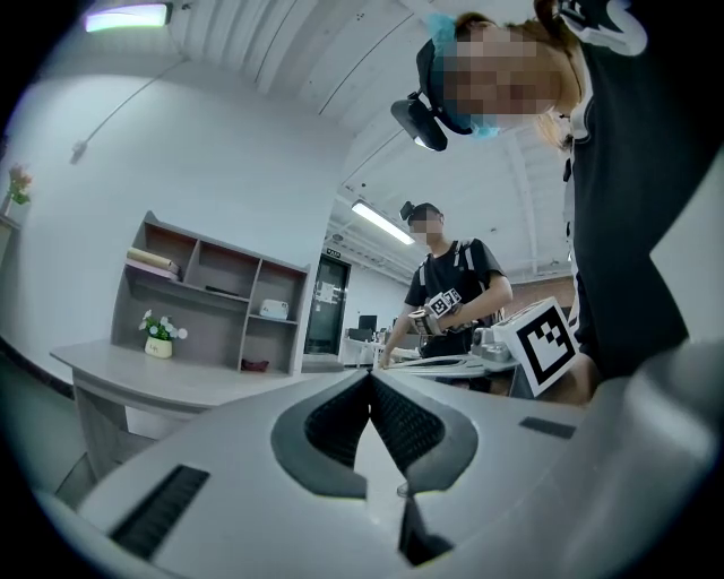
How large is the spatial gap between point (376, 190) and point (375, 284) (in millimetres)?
3098

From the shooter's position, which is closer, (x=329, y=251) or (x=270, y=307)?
(x=270, y=307)

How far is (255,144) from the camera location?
0.879m

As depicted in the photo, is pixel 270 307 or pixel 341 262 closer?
pixel 270 307

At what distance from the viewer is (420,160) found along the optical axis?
1.763m

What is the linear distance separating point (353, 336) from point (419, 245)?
2.613 metres

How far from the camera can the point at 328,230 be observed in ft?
11.055

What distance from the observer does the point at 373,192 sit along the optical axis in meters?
2.425

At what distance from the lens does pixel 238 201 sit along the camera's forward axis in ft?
2.703

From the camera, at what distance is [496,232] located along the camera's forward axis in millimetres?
2736

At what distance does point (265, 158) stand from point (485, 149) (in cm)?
221.8

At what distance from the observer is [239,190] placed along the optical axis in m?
0.828

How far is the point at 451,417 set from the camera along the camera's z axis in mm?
54

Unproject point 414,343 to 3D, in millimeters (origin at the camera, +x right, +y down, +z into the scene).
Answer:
(769, 928, 2719)

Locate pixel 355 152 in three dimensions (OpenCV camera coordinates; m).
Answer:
(-0.157, -1.675, 1.776)

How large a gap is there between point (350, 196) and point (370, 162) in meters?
0.637

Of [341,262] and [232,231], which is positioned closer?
[232,231]
